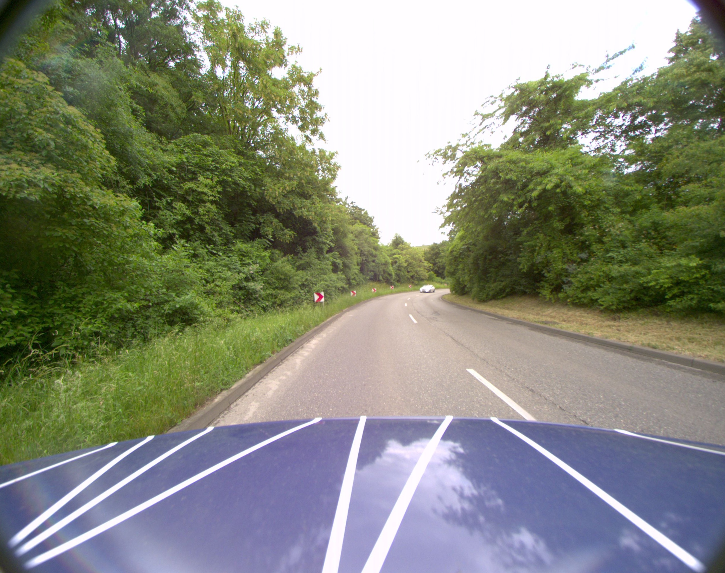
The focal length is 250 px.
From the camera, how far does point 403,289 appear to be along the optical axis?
4554 centimetres

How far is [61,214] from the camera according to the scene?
3087mm

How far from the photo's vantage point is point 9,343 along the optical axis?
3.11 meters

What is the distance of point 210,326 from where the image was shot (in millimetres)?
7320

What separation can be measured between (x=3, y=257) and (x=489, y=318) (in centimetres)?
1380

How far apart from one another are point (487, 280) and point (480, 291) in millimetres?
888

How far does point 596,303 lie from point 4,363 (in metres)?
13.9

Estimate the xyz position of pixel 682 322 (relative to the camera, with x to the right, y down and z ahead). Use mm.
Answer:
(7885, 810, 6295)

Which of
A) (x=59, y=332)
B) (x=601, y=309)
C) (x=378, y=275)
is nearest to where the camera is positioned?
(x=59, y=332)

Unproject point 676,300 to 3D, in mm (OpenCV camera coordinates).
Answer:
(8307, 295, 6774)

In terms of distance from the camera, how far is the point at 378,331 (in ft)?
30.5

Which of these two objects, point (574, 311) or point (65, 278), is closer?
point (65, 278)

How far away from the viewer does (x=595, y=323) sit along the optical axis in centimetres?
826

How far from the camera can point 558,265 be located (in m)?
9.81

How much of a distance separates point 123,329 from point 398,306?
643 inches

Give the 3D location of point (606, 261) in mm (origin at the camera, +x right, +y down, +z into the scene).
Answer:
(8336, -955, 8734)

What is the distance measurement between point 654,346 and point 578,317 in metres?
3.66

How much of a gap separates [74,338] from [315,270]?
11.5 meters

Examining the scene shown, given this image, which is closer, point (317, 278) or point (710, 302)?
point (710, 302)

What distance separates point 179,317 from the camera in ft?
21.9

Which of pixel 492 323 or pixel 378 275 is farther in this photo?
pixel 378 275

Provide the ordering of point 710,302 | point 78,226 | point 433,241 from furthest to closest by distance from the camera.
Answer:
1. point 433,241
2. point 710,302
3. point 78,226

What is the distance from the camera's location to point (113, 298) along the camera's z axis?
4.39 meters
